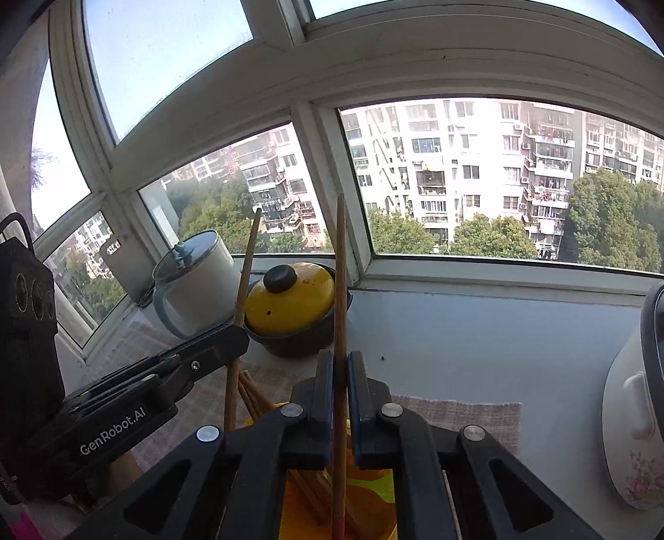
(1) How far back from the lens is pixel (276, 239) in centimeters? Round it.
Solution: 60 centimetres
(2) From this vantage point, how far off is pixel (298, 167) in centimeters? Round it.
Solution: 45 centimetres
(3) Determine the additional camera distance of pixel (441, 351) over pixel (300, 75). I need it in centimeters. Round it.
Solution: 6 centimetres
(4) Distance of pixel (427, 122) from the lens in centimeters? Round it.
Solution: 32 centimetres
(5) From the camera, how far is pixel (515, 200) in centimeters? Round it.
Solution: 34 centimetres
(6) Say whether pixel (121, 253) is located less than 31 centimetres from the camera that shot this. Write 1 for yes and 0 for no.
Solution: 0
